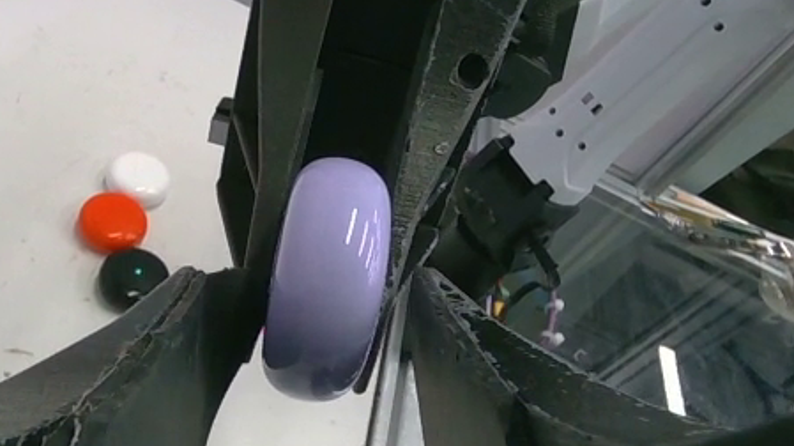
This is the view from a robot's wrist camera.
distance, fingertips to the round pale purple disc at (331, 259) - 25 millimetres.
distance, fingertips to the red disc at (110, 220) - 372 millimetres.
